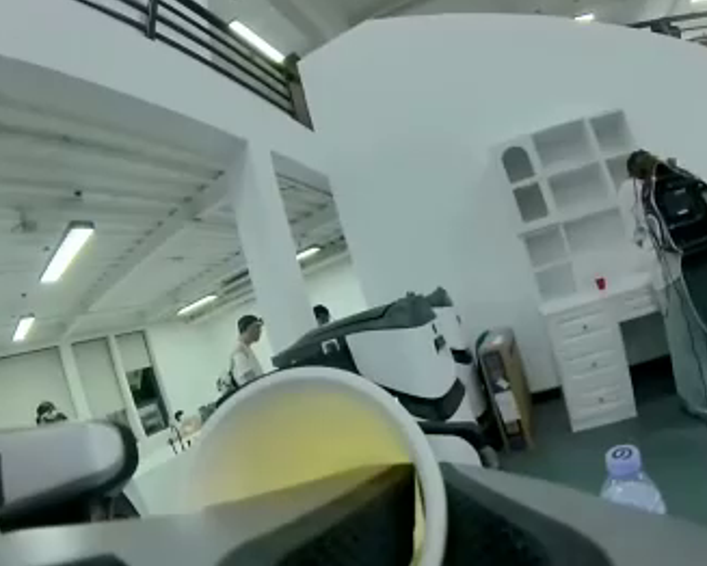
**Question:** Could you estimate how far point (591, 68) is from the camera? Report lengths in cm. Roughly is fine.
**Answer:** It's about 174 centimeters away.

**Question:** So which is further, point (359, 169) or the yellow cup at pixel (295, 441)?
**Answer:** It's point (359, 169).

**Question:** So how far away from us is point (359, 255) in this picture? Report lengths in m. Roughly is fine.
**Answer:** Estimated at 2.68 meters.

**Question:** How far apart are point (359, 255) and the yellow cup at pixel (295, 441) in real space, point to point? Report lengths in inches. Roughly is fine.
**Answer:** Best guess: 101 inches.

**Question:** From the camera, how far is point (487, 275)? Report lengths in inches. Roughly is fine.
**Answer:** About 86 inches.

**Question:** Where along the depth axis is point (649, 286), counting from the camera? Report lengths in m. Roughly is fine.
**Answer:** That's 1.27 meters.

